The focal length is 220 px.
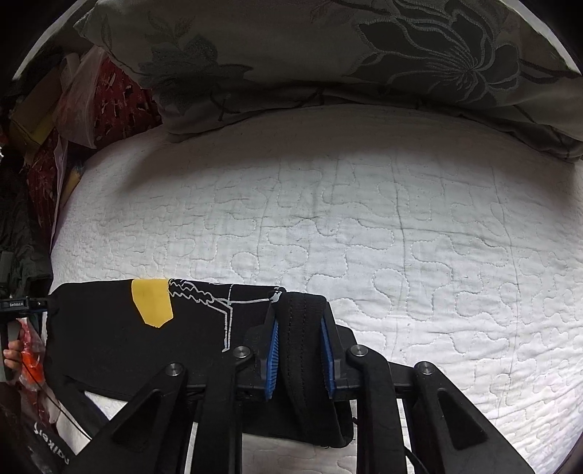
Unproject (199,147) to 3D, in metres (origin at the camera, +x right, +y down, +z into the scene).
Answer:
(-0.112, -0.117, 0.222)

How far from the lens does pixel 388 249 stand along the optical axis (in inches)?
5.14

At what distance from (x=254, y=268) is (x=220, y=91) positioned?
0.21 metres

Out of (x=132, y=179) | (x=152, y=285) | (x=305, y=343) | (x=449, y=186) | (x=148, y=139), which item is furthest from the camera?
(x=148, y=139)

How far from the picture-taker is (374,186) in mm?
148

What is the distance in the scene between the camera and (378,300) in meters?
0.12

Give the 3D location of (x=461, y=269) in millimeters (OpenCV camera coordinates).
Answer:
(105, 13, 115)

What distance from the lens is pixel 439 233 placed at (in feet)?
0.41

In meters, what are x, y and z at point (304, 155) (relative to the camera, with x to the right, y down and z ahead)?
(0.006, -0.078, 0.173)

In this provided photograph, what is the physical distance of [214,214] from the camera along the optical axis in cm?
17.3

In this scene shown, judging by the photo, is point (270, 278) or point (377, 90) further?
point (377, 90)

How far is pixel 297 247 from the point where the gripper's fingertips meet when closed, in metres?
0.04

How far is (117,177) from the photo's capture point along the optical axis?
0.890 feet

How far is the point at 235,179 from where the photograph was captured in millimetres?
182

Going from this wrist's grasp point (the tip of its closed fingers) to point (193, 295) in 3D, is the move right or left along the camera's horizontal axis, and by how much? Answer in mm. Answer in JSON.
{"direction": "left", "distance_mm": 73}

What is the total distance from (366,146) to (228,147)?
0.444ft

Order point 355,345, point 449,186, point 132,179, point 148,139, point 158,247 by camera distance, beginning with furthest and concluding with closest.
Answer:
point 148,139
point 132,179
point 158,247
point 449,186
point 355,345

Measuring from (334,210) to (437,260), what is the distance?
75 millimetres

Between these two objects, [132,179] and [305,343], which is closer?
[305,343]

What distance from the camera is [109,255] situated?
203 millimetres

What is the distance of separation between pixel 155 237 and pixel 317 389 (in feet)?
0.63

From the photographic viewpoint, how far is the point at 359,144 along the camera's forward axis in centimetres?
16.5

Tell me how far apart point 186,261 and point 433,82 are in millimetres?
270

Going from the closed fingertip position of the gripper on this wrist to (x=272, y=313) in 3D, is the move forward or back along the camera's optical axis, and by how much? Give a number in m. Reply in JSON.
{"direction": "back", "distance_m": 0.020}

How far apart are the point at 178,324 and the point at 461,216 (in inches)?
8.50

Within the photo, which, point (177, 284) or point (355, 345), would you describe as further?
point (177, 284)

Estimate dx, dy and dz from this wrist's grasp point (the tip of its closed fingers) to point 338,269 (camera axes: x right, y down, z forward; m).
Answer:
(0.024, -0.025, 0.004)
